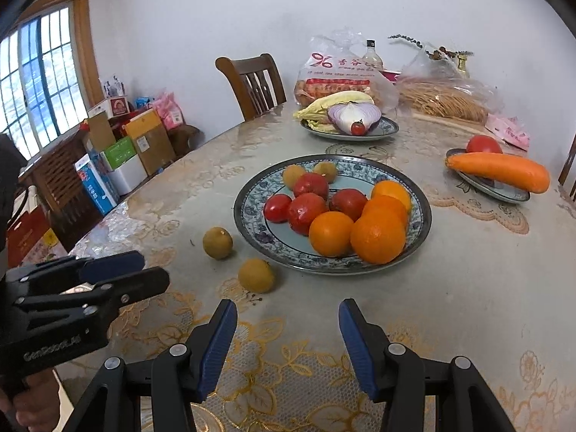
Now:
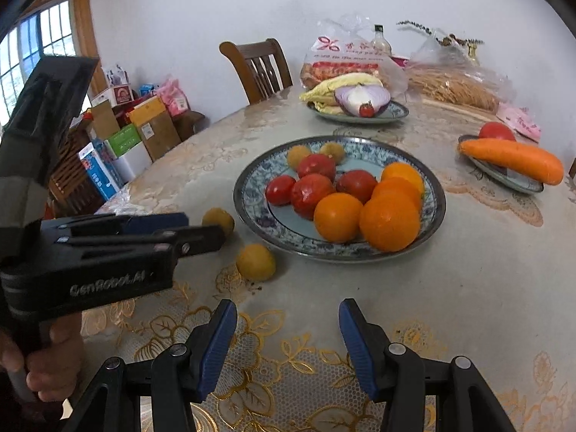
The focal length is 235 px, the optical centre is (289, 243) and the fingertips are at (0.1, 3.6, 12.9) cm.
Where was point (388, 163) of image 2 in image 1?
[378, 180]
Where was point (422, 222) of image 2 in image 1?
[409, 236]
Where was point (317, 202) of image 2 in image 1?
[312, 220]
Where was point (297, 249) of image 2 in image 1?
[294, 263]
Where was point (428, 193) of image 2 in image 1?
[415, 209]
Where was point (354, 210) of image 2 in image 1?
[345, 227]
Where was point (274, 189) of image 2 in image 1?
[271, 207]
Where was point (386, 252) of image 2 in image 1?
[375, 265]
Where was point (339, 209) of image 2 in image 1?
[332, 226]
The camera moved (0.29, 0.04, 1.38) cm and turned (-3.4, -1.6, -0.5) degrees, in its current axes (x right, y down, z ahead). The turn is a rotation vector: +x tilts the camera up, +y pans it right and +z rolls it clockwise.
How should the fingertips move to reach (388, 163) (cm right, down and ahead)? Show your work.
Match in image 1: (378, 180)
Lens distortion: too large to triangulate
Depth by eye ≈ 21.3 cm
Right of the camera ≈ 10.1 cm
Down from the camera ≈ -8.1 cm
From the fingertips = (right, down, depth) - fingertips = (10.1, -8.1, 21.3) - (0.1, 3.6, 12.9) = (10.0, -11.7, 8.4) cm
If I closed now, would that point be between the fingertips? no
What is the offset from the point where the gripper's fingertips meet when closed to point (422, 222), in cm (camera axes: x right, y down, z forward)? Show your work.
Match in image 1: (409, 236)
Lens distortion: too large to triangulate
Depth by eye ≈ 14.8 cm
Right of the camera ≈ 9.5 cm
Down from the camera ≈ -1.5 cm
From the fingertips = (right, down, depth) - fingertips = (9.5, -1.5, 14.8) - (0.1, 3.6, 12.9) = (9.4, -5.1, 1.9) cm
If I closed now, would that point be between the fingertips? no
